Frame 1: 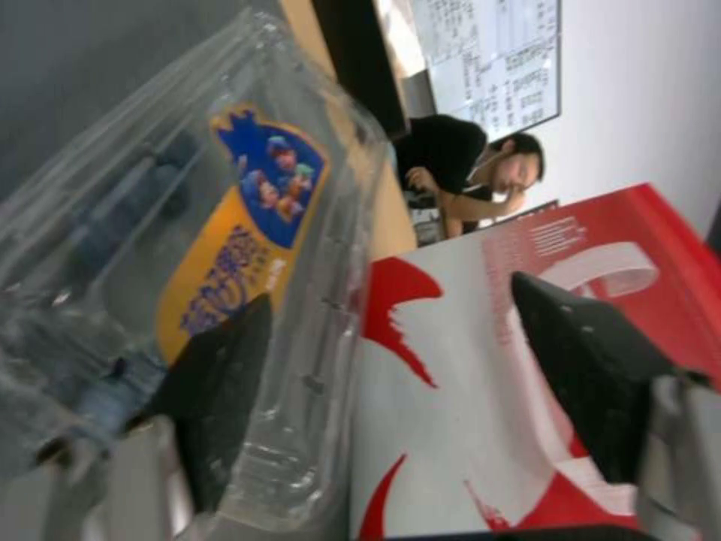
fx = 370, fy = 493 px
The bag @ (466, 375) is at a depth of 0.29 metres.
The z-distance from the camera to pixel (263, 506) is 0.20 metres.
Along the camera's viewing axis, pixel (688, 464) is 0.07 metres out.
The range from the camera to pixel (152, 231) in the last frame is 0.17 metres.
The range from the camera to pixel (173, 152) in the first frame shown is 0.19 metres.
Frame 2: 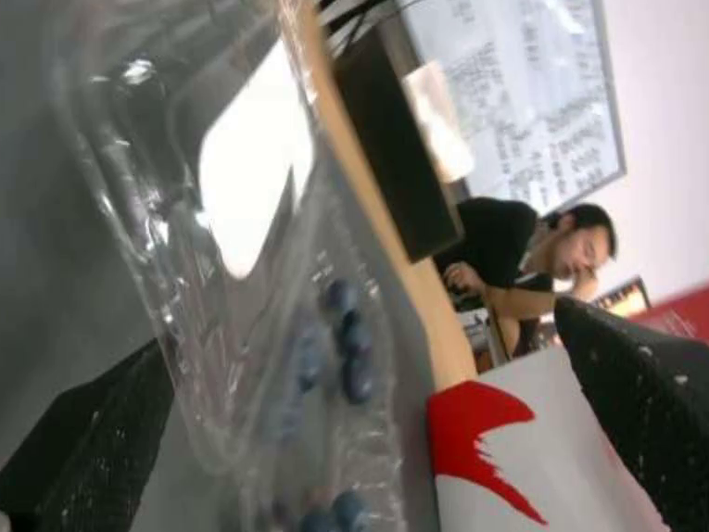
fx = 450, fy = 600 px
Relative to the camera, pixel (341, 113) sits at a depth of 0.56 metres.
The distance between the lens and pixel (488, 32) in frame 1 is 2.34 metres.
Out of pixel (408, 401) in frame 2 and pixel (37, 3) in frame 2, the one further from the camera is pixel (408, 401) in frame 2.
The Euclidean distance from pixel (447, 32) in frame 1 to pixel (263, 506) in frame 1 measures 2.56 metres.
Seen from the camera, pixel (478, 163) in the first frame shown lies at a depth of 1.75 metres.
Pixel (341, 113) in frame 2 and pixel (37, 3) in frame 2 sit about 0.41 metres from each other.
